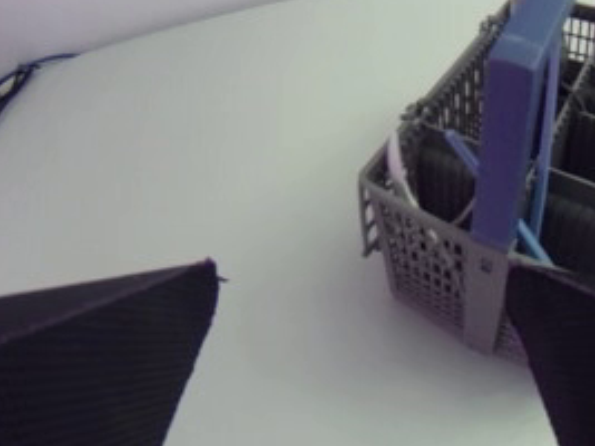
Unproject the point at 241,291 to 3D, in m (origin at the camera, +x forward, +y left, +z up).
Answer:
(0.365, 0.041, -0.050)

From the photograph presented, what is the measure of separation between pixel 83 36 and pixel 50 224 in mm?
351

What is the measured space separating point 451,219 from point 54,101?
1.798 feet

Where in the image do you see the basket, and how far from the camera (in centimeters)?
(549, 181), 23.8 centimeters

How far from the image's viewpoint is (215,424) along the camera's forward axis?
306 millimetres

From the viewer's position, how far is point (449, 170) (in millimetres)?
278

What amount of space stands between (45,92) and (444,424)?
2.101 feet

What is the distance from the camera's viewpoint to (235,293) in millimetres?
366

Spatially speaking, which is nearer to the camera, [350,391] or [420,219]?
[420,219]

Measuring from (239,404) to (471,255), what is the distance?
17.9 centimetres

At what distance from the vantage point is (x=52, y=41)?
0.669 metres

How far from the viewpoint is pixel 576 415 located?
76 millimetres

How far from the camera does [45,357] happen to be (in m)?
0.057

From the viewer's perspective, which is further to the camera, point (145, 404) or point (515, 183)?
point (515, 183)

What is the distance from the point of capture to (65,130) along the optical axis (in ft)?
1.826

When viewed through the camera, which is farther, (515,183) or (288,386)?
(288,386)

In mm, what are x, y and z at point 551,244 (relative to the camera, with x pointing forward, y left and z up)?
(256, -140, -15)

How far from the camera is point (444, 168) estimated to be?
0.278 m
